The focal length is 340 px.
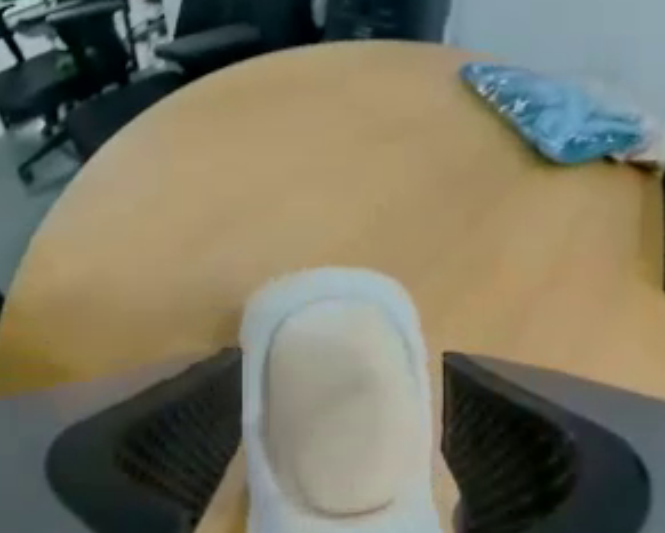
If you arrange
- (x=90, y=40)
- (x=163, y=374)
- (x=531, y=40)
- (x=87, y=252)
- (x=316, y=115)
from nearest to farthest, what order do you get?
(x=163, y=374) → (x=87, y=252) → (x=316, y=115) → (x=90, y=40) → (x=531, y=40)

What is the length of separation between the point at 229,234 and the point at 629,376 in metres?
0.328

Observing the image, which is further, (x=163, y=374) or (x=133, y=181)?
(x=133, y=181)

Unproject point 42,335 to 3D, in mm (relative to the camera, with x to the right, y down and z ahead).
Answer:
(-201, 58, 209)

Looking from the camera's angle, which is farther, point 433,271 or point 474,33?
point 474,33

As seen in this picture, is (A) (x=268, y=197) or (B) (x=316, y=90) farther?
(B) (x=316, y=90)

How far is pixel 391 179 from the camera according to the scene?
32.3cm

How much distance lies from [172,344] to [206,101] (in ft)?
1.013

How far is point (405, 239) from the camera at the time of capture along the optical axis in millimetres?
282

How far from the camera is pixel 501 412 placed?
7.2 centimetres

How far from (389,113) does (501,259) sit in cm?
23.4

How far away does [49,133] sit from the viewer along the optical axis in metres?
1.261

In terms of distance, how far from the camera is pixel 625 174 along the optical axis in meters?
0.366

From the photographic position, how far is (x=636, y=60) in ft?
3.914

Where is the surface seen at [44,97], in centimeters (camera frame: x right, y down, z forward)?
(-101.8, -52.4, 90.6)

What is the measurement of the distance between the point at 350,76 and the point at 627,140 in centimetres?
41.1

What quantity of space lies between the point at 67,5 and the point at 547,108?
4.260ft

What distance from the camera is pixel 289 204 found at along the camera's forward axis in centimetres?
29.6

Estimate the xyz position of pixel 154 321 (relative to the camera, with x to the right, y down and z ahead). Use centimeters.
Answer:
(-12.0, 4.1, 22.6)

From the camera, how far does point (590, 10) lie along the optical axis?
3.745ft

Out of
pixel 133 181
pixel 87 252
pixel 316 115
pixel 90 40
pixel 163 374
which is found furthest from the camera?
pixel 90 40

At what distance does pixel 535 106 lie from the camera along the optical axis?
378mm

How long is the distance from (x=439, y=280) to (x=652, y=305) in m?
0.208
